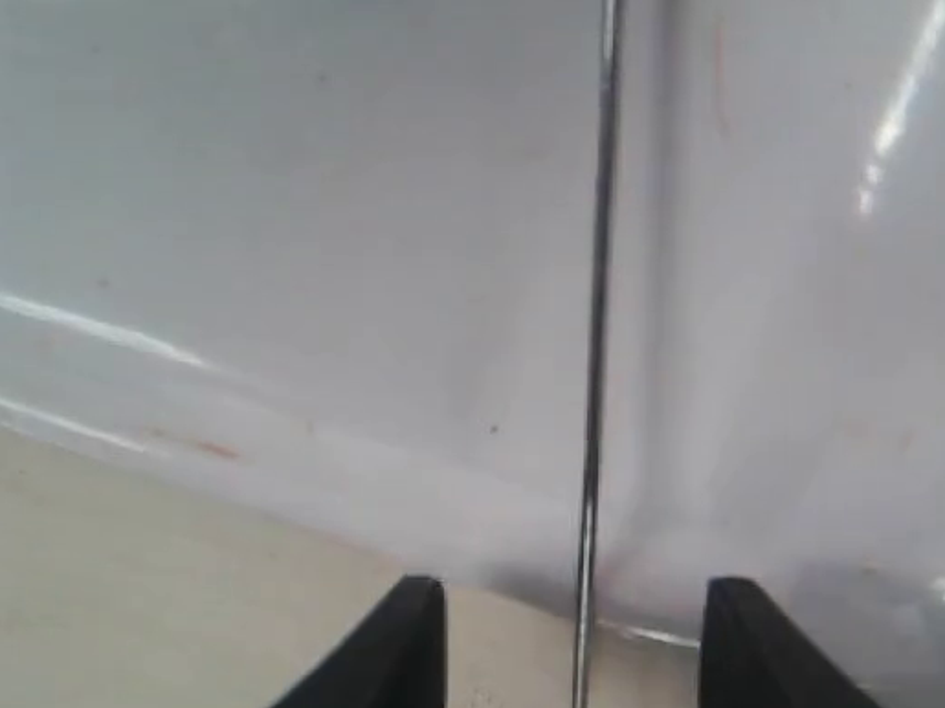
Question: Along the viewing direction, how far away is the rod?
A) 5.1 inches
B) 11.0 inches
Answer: A

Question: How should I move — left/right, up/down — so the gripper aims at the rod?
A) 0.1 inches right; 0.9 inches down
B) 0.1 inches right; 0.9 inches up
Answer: B

